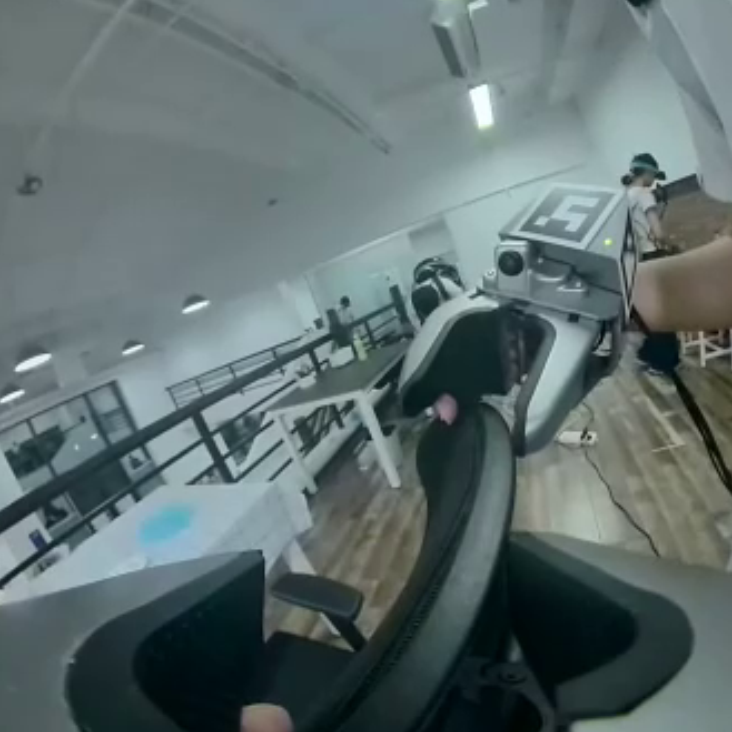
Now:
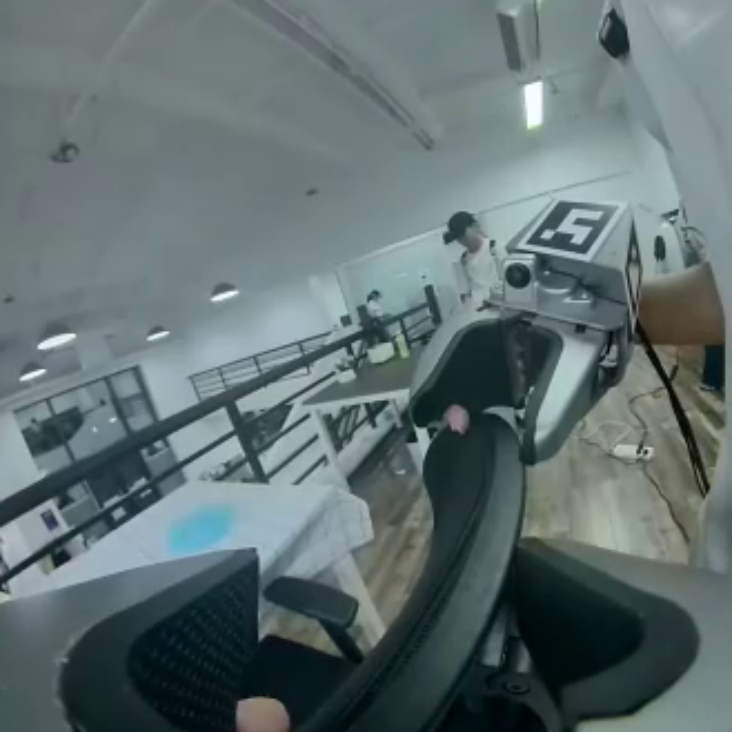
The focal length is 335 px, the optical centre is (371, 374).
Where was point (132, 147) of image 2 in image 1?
[95, 171]
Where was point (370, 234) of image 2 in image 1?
[334, 239]
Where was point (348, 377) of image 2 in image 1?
[308, 382]
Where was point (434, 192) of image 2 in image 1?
[395, 194]
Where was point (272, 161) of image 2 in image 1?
[233, 174]
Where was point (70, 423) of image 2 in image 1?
[51, 443]
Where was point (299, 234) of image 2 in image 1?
[265, 243]
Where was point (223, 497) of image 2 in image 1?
[187, 497]
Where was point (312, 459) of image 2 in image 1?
[279, 461]
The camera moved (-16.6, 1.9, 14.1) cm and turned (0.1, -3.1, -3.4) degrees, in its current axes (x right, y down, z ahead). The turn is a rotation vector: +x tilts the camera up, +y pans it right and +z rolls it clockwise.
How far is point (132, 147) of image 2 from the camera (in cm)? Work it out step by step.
Match in image 1: (95, 171)
Lens distortion: too large to triangulate
Estimated depth ≈ 230.3 cm
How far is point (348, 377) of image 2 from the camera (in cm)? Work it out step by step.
Match in image 1: (308, 382)
Lens distortion: small
With the camera's turn undone = (308, 382) rotated by (-0.1, 3.1, 3.4) degrees = (326, 379)
Shift in x = 326 - 348 = -22 px
Pixels from centre = 326 - 371 = -45 px
Depth = (focal length * move right - pixels from centre * move ahead) / shift = (335 * (-16.6) - (-45) * 14.1) / (-22) = (-5561 - (-634.5)) / (-22) = -4926.5 / (-22) = 223.9 cm
